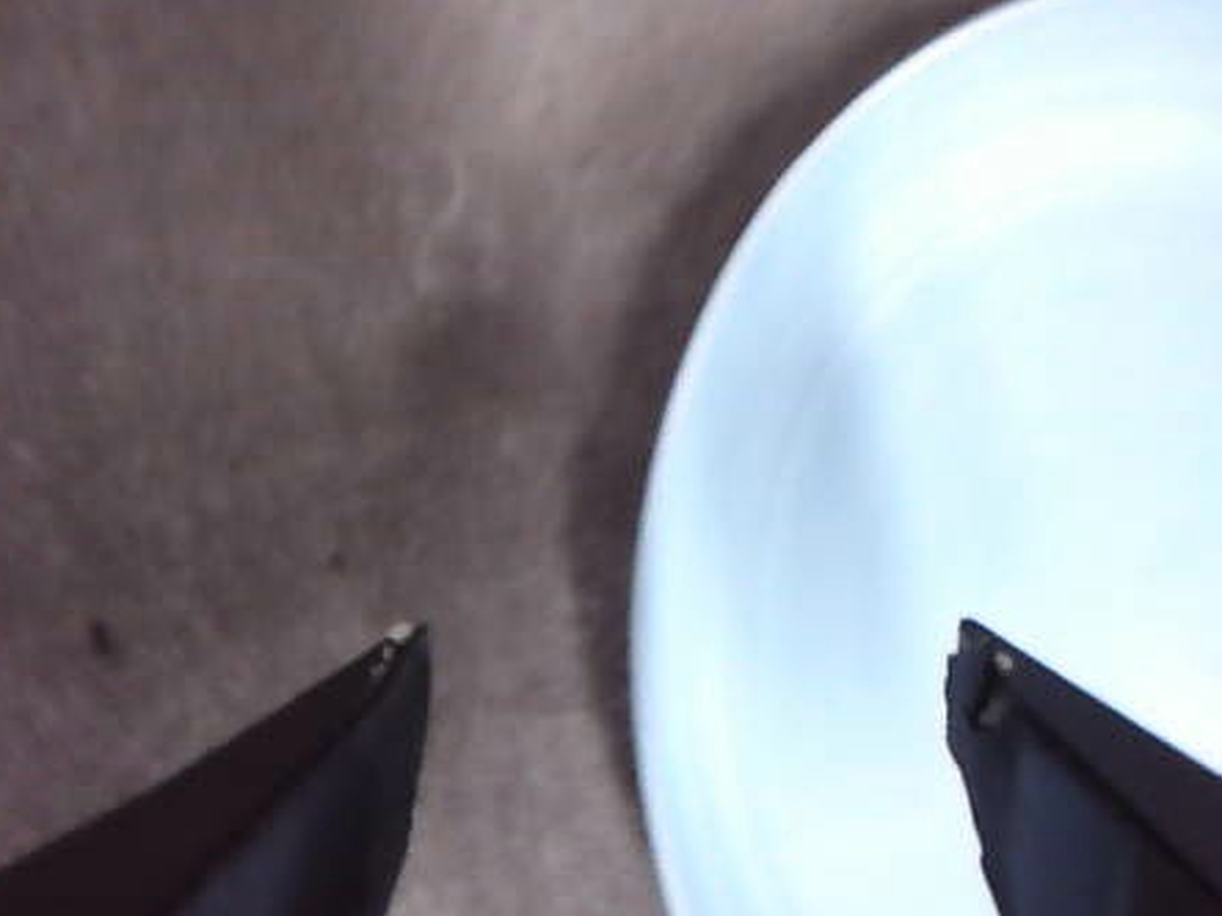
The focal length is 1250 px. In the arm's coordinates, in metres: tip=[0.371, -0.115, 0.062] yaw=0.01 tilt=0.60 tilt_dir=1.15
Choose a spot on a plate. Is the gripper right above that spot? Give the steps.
Plate: at (1115, 440)
Where the gripper would land: (621, 700)
Gap right in the image ~ 0.085 m
Gap up in the image ~ 0.039 m
Image right, in the arm's axes = (cos(yaw), sin(yaw)) = (cos(0.01), sin(0.01)) = (1.000, 0.010)
Image up, in the arm's axes = (-sin(yaw), cos(yaw)) = (-0.010, 1.000)
Move = gap right * image right + gap up * image up = 0.085 * (1.000, 0.010) + 0.039 * (-0.010, 1.000) = (0.085, 0.040) m
Goal = tip + move = (0.371, -0.115) + (0.085, 0.040) = (0.456, -0.075) m
Distance to move = sqrt(0.085**2 + 0.040**2) = 0.094 m
Lined up (within 0.02 m)? 0.094 >= 0.02, so no
